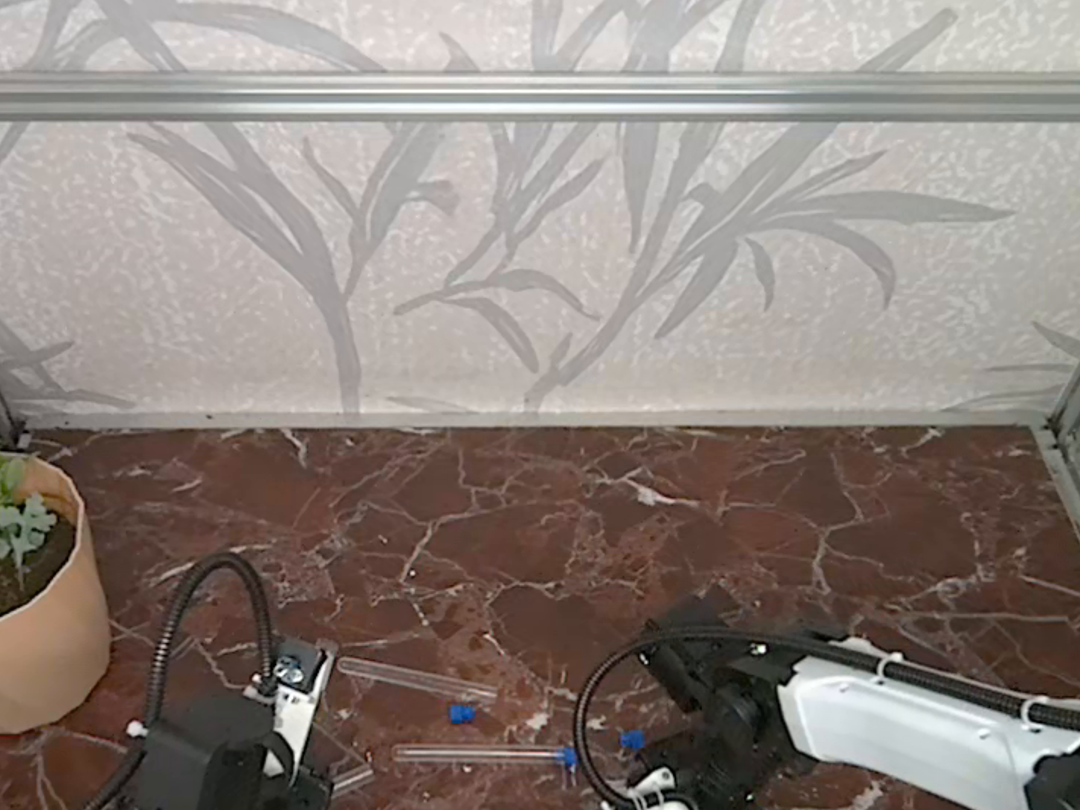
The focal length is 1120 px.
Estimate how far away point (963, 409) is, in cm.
127.6
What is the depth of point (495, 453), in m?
1.207
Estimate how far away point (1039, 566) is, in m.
1.109
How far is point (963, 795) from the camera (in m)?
0.568
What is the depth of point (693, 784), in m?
0.792
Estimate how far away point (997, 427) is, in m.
1.247
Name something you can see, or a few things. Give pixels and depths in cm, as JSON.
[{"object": "clear test tube", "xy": [433, 754], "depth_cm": 97.2}]
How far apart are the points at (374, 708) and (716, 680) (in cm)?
39.1
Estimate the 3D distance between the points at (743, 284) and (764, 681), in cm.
59.7
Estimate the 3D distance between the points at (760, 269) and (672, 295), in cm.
9.1
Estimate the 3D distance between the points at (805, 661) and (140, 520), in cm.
73.5
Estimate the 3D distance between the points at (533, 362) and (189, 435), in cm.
38.5
